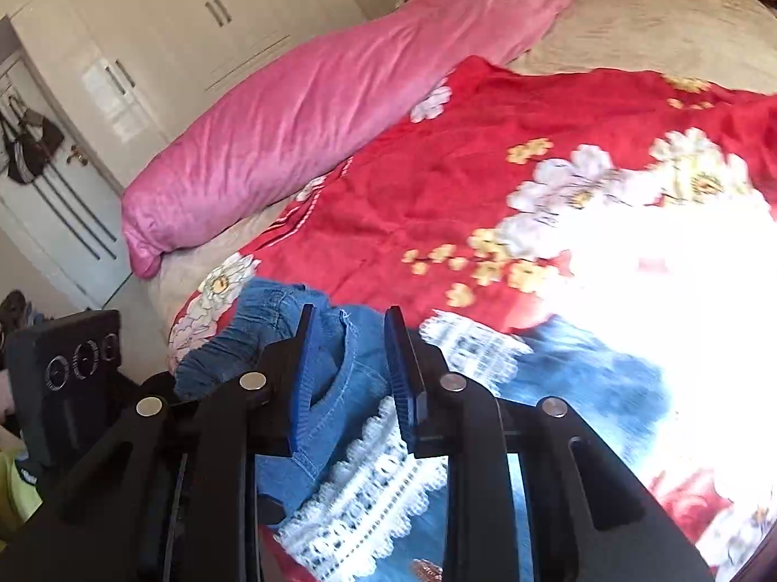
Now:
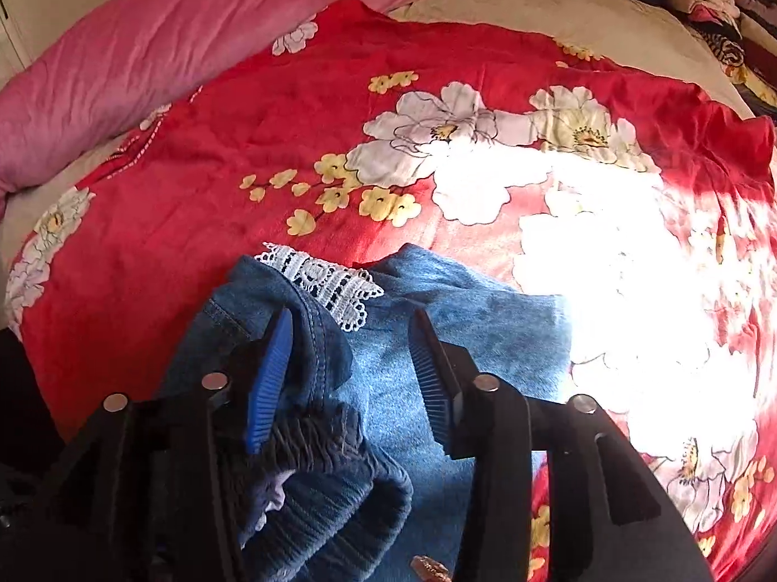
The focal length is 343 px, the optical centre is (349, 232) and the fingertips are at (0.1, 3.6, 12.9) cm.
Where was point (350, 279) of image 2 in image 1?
[504, 340]
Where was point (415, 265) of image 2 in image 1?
[558, 331]
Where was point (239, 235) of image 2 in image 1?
[407, 306]
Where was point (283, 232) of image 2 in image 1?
[446, 303]
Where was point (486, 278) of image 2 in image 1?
[614, 343]
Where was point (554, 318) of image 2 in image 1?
[661, 377]
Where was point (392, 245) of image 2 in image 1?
[540, 314]
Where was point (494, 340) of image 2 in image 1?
[611, 394]
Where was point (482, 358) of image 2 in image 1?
[602, 410]
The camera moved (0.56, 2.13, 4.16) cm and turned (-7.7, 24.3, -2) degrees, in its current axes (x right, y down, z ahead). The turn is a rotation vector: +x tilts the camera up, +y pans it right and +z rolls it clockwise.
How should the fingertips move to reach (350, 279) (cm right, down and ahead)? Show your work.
Match in image 1: (504, 340)
Lens distortion: too large to triangulate
Depth ≈ 17.2 cm
Right of the camera = (x - centre x) · depth / focal length = (350 - 349) · 17.2 / 343 = 0.1 cm
Down from the camera = (y - centre y) · depth / focal length = (279 - 232) · 17.2 / 343 = 2.4 cm
From the fingertips = (right, down, depth) - fingertips = (0.1, 2.4, 17.2) - (0.1, 3.6, 12.9) = (0.0, -1.2, 4.3) cm
Would closing now pinch that exact spot? no
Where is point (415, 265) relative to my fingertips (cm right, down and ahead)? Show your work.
Match in image 1: (558, 331)
Lens distortion: too large to triangulate
Depth ≈ 18.0 cm
Right of the camera = (x - centre x) · depth / focal length = (415 - 349) · 18.0 / 343 = 3.5 cm
Down from the camera = (y - centre y) · depth / focal length = (265 - 232) · 18.0 / 343 = 1.7 cm
From the fingertips = (right, down, depth) - fingertips = (3.5, 1.7, 18.0) - (0.1, 3.6, 12.9) = (3.4, -1.9, 5.1) cm
Would closing now pinch that exact spot? no
